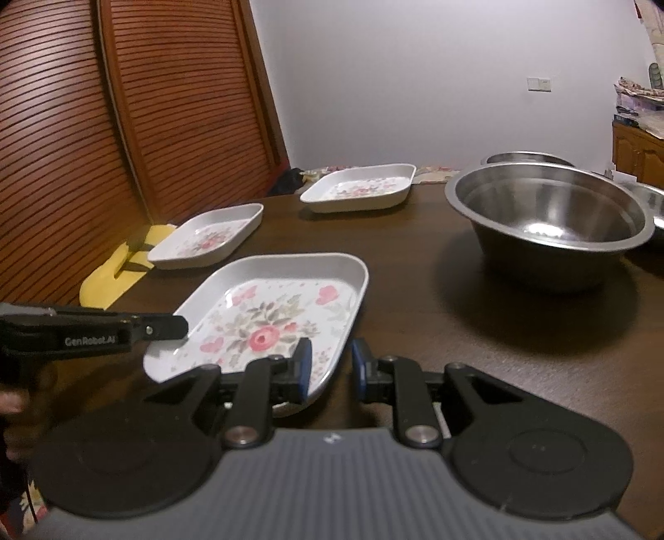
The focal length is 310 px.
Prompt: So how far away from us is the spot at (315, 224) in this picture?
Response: 14 inches.

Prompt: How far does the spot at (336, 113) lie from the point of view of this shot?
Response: 81 inches.

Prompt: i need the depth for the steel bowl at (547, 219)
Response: 10 inches.

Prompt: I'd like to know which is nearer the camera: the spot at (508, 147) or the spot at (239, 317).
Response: The spot at (239, 317).

